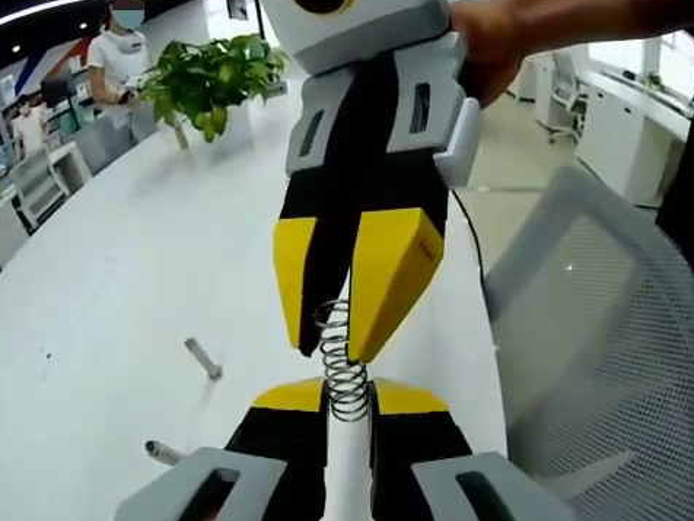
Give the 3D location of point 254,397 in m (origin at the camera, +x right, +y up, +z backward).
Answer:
(-0.086, -0.128, -0.257)

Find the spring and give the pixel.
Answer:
(344,368)

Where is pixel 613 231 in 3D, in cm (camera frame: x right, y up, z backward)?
(22.1, 2.0, -18.5)

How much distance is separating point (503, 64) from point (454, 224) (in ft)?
0.934

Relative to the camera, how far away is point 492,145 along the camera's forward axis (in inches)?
96.25

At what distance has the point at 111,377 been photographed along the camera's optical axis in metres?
0.269

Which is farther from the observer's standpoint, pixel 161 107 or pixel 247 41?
pixel 161 107

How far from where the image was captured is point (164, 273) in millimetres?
399

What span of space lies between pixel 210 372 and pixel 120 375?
0.444ft

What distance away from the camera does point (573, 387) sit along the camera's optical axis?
213 mm

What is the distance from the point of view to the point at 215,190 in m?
0.576

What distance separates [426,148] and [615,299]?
23.4 cm

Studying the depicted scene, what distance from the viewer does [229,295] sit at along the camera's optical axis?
0.358 metres

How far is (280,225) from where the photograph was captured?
0.377 ft

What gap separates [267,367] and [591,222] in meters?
0.329

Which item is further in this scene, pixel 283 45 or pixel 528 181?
pixel 528 181

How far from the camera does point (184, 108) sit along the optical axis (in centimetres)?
58.0

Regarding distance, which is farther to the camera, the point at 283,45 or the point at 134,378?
the point at 134,378
